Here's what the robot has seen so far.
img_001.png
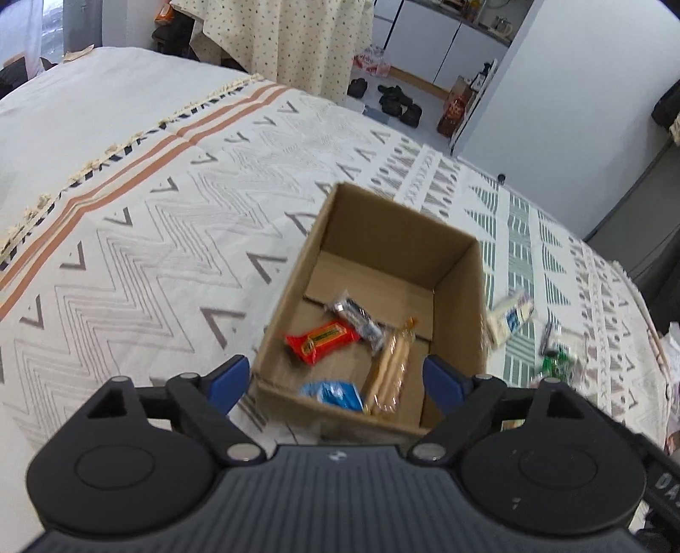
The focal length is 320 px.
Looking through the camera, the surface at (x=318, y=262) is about 13 inches away.
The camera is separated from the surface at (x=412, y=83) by 86 inches.
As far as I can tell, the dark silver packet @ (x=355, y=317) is 11 inches from the camera.
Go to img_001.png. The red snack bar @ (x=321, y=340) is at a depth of 11 inches.
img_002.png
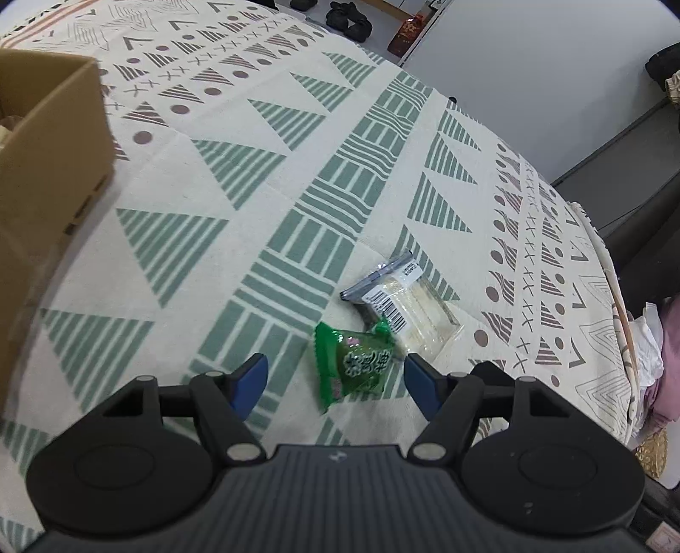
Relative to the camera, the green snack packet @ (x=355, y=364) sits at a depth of 6 inches.
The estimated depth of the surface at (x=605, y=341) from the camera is 12 inches.
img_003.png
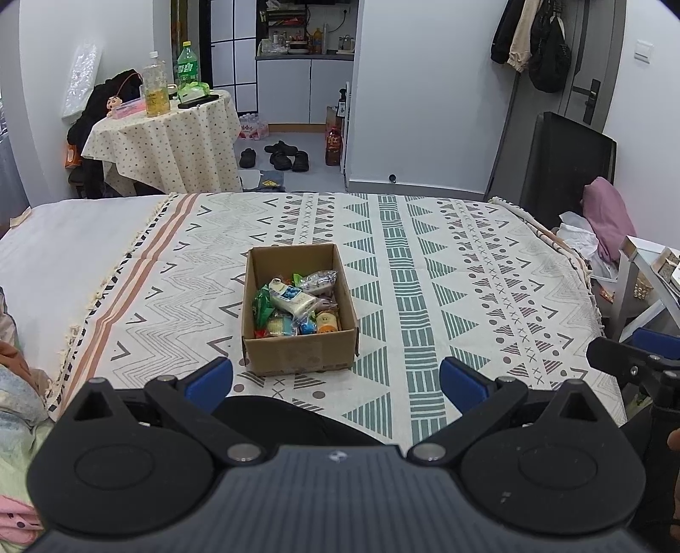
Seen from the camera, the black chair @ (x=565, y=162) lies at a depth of 30 inches.
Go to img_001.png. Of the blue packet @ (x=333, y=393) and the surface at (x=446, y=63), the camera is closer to the blue packet @ (x=333, y=393).
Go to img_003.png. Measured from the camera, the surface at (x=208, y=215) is 31 inches away.
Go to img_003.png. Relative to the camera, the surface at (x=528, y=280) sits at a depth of 25 inches.
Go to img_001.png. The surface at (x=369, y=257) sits 13 inches from the camera.
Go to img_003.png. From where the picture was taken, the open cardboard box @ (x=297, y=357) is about 17 inches away.
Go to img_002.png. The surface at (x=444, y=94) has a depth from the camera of 46 inches.
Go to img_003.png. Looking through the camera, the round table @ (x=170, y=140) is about 33 inches away.
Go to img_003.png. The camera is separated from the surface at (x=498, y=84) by 54 inches.
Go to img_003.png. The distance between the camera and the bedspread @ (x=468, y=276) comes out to 26 inches.
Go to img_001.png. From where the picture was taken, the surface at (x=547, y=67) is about 36 inches away.
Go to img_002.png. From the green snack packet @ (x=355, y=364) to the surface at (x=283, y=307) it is 2 inches.
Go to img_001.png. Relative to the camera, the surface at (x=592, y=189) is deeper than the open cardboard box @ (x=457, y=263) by 35 inches.
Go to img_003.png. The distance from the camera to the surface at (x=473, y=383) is 4 inches.
